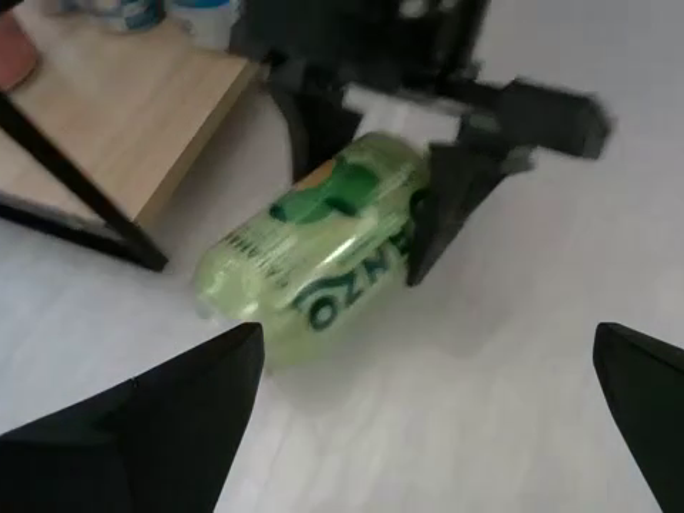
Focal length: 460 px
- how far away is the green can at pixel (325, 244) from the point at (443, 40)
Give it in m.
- 0.091 m.
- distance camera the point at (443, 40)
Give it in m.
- 0.174 m.
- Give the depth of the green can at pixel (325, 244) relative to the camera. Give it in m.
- 0.188 m.
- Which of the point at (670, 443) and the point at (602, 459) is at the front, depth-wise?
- The point at (670, 443).
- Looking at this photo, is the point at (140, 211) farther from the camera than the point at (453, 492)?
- Yep.
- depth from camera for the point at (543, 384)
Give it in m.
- 0.229 m.
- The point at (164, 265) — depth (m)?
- 0.284 m.
